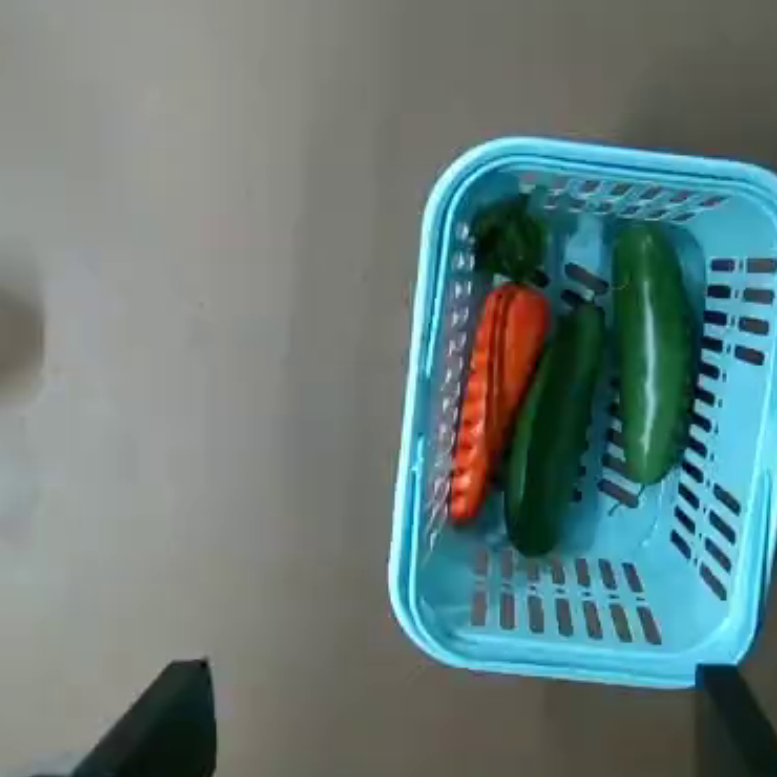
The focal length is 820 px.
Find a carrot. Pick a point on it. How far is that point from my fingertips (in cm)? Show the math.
Where the fingertips would meet: at (459, 670), depth ≈ 15.6 cm
Carrot: at (496, 397), depth ≈ 52.8 cm
Forward = object depth − fingertip depth = 52.8 − 15.6 = 37.2 cm
Right of the fingertips ≈ 0.3 cm
Down from the fingertips ≈ -4.7 cm
Total distance = √(forward² + right² + down²) = √(37.2² + 0.3² + (-4.7)²) = 37.5 cm
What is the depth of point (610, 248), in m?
0.547
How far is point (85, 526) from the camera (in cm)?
57.5
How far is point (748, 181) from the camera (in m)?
0.399
